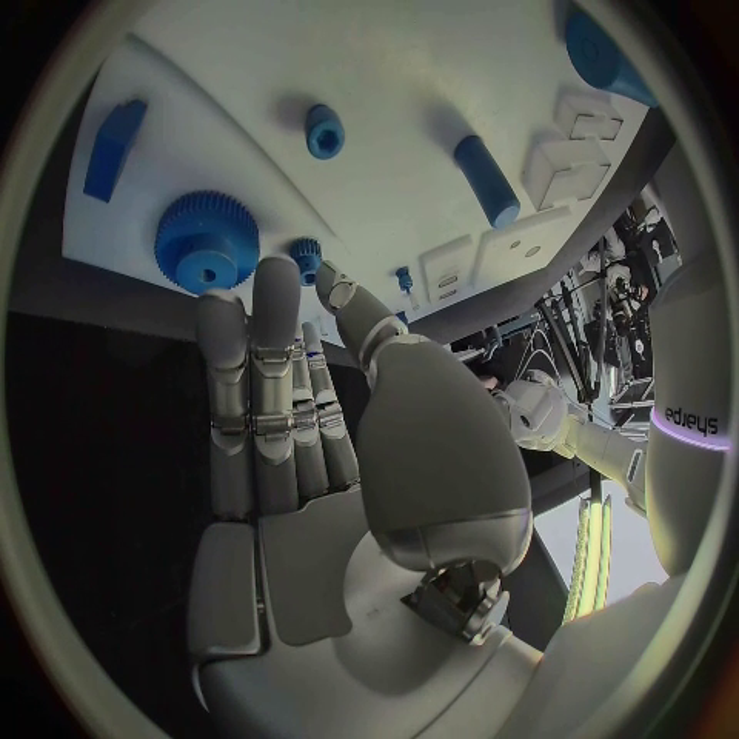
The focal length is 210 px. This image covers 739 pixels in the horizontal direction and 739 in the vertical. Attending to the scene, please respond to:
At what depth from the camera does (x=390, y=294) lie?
236 mm

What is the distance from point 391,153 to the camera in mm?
76

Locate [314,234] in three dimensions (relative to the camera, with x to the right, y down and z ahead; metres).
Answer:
(-0.032, -0.071, 0.123)

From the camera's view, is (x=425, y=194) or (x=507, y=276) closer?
(x=425, y=194)

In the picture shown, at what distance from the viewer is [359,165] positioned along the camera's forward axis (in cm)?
7.9

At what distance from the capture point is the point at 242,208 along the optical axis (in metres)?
0.08

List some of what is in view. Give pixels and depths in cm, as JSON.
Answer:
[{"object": "blue gear", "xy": [205, 240], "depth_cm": 7.5}]

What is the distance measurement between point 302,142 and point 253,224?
5.0 cm

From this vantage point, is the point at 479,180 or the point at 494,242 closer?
the point at 479,180

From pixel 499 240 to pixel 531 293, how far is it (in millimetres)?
364

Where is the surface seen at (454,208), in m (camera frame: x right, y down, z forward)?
(0.068, -0.096, 0.128)

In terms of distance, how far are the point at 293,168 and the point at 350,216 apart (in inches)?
1.88

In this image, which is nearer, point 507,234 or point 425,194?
point 425,194

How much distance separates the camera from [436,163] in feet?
0.27

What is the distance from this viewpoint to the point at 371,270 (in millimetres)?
181

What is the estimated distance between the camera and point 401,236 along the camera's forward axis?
14.7 cm

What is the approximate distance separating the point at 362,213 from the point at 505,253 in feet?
0.59

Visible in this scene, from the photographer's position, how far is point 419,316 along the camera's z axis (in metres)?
0.33
